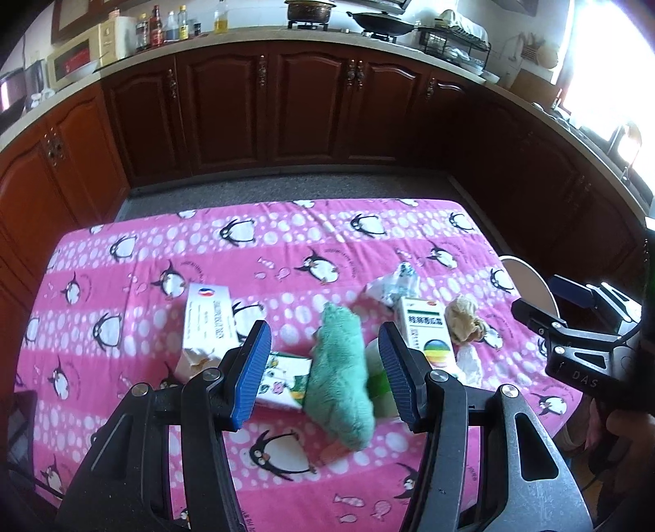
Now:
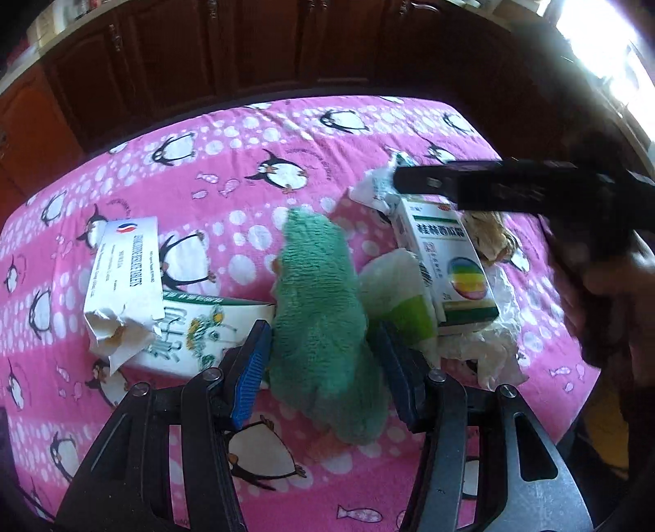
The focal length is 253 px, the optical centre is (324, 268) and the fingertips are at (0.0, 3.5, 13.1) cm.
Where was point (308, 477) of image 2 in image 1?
[317, 473]
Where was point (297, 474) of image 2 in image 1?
[310, 471]
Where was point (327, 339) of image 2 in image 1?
[342, 380]
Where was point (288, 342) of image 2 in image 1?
[318, 381]
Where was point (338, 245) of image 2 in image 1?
[355, 328]
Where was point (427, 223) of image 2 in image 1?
[416, 315]
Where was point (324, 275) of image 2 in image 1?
[344, 345]
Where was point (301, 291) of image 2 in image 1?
[329, 353]
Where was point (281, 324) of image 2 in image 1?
[315, 371]
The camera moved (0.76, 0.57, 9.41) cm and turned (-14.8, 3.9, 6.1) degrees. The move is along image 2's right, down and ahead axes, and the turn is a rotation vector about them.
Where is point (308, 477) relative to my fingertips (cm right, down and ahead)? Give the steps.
Match in image 1: (317, 473)
Lens distortion: too large to triangulate
Estimated depth ≈ 11.5 cm
Right of the camera ≈ -1.0 cm
Down from the camera ≈ 12.8 cm
From the fingertips = (right, down, depth) - fingertips = (-1.0, 12.8, 11.5) - (0.0, 3.5, 13.1) = (-1.0, 9.3, -1.6) cm
Is that point where the fingertips would close? no
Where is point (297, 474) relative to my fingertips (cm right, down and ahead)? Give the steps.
Match in image 1: (310, 471)
Lens distortion: too large to triangulate
Estimated depth ≈ 11.6 cm
Right of the camera ≈ -1.6 cm
Down from the camera ≈ 12.6 cm
From the fingertips = (right, down, depth) - fingertips = (-1.6, 12.6, 11.6) - (0.0, 3.5, 13.1) = (-1.6, 9.1, -1.5) cm
Is that point where the fingertips would close? no
